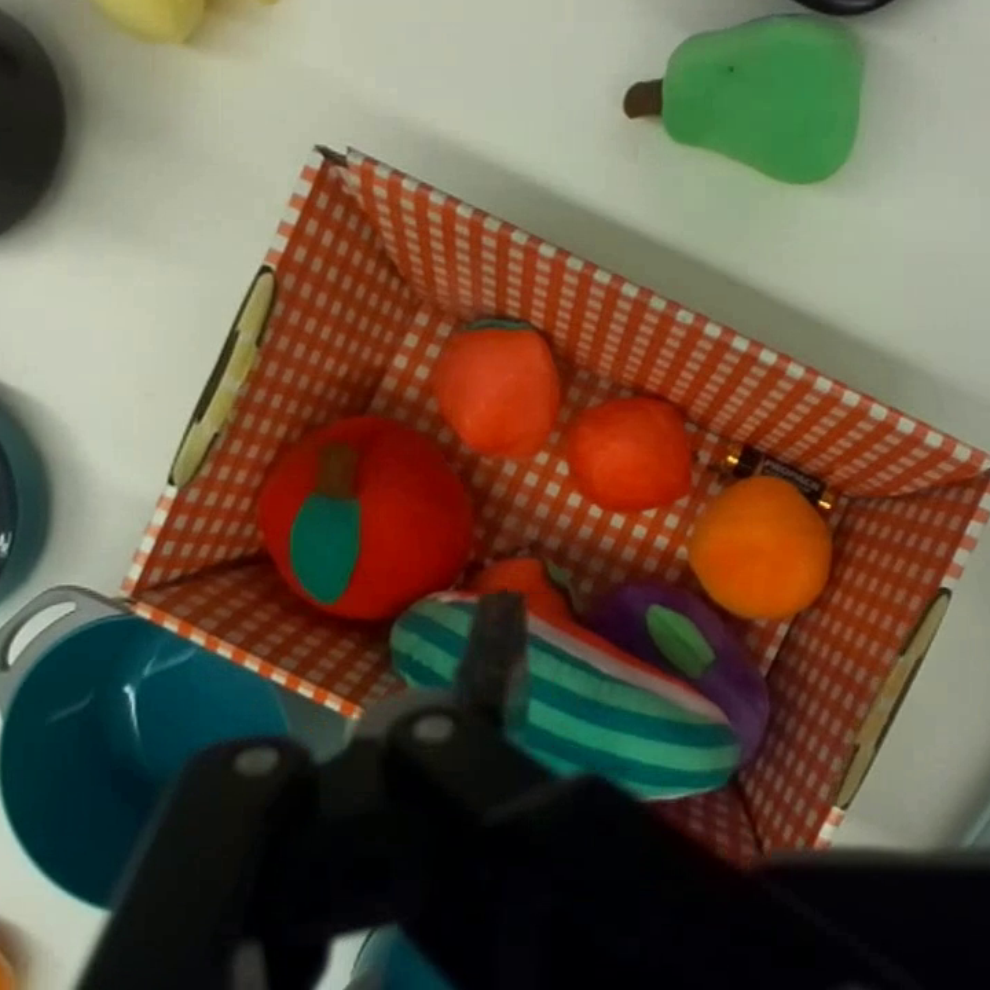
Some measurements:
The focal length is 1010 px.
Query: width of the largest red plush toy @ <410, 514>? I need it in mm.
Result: ~77 mm
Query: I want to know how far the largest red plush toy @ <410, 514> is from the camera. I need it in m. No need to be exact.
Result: ~0.37 m
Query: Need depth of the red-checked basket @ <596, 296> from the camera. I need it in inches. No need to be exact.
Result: ~14 in
